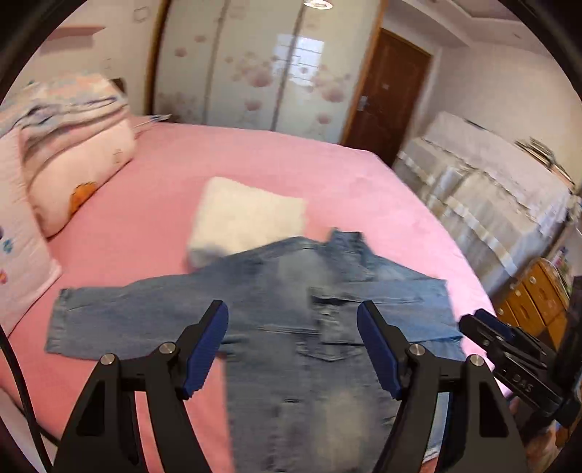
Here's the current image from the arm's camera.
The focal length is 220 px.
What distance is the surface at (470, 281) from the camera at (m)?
0.686 meters
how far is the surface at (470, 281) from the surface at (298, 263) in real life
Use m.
0.748 meters
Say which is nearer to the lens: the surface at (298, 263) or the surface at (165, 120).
the surface at (298, 263)
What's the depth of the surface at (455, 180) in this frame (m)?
1.291 meters
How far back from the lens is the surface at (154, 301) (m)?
0.376 meters
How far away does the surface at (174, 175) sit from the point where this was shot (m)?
0.784 meters
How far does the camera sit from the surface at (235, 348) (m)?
0.357 meters
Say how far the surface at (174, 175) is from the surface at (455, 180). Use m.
1.791 meters
